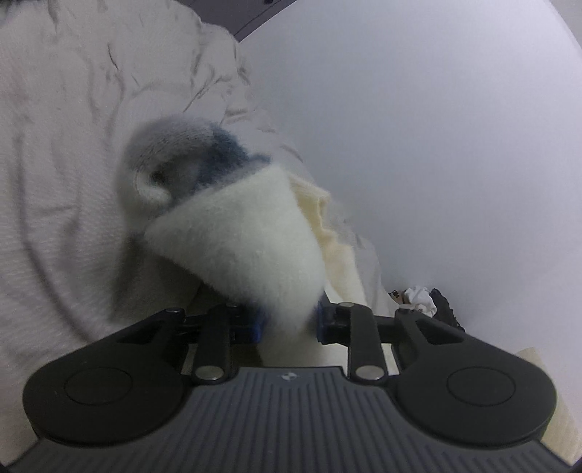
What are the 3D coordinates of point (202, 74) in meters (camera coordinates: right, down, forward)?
(-0.212, -0.363, 0.538)

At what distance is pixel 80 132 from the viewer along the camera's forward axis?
8.29 inches

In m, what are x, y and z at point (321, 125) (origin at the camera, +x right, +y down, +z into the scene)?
(0.141, -0.518, 1.290)

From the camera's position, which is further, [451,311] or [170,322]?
[451,311]

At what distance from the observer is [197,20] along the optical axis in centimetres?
77.8

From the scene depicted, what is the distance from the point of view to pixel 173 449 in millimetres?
35

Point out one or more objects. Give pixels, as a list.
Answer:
- bedspread [55, 182]

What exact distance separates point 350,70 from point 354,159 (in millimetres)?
465

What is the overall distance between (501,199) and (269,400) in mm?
1472

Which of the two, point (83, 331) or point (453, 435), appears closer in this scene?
point (453, 435)

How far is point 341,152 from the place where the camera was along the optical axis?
4.230 feet

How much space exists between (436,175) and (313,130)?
64.6cm

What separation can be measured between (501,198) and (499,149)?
24.4 cm

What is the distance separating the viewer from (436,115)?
109.6 cm

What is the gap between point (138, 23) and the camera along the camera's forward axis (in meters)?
0.420

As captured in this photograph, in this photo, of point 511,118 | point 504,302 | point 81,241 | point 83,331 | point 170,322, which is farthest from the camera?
point 504,302

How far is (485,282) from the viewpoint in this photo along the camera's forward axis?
1177mm

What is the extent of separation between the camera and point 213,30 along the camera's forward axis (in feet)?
2.435
